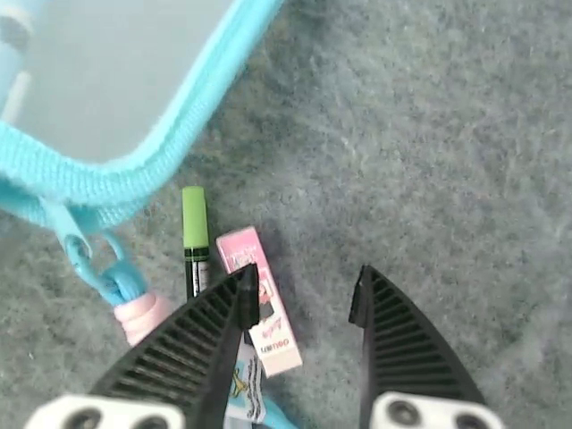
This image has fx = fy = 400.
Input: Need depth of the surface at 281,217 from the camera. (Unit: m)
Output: In this image, the depth of the surface at 281,217 is roughly 0.18 meters.
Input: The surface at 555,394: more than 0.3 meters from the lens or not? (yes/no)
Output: no
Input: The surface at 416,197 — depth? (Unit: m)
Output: The depth of the surface at 416,197 is 0.18 meters.
